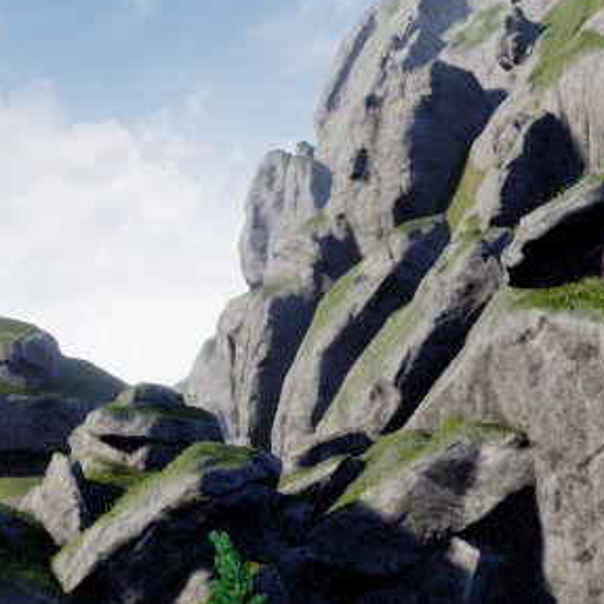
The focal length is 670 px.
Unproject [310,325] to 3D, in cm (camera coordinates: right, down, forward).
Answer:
(52, 252, 7476)

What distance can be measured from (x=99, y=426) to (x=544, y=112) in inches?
1742

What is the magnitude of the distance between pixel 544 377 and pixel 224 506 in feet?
52.0

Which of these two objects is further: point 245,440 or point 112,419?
point 245,440

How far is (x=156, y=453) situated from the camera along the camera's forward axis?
40933mm

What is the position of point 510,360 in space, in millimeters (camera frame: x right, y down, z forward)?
(9881, 2843, 34091)

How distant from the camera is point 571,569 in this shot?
3341 cm

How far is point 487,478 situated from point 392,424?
1196 cm

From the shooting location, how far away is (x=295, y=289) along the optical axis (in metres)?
76.8

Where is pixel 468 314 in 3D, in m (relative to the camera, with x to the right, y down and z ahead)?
(11.33, 0.86, 48.82)

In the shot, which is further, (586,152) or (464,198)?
(464,198)

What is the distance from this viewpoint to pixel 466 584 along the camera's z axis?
3400 cm

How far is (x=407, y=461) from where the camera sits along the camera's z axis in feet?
119

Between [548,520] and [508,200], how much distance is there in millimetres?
29586

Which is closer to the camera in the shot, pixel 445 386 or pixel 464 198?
pixel 445 386

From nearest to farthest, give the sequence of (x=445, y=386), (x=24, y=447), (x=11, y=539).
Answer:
(x=11, y=539), (x=445, y=386), (x=24, y=447)

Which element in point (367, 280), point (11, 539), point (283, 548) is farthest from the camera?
point (367, 280)

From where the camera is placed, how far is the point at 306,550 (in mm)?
32791

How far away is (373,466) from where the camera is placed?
39002 millimetres

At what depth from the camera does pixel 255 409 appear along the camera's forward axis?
237 ft

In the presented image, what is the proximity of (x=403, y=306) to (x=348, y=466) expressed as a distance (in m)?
30.7

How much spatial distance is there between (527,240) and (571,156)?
26258 mm

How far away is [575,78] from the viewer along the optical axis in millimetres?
59309
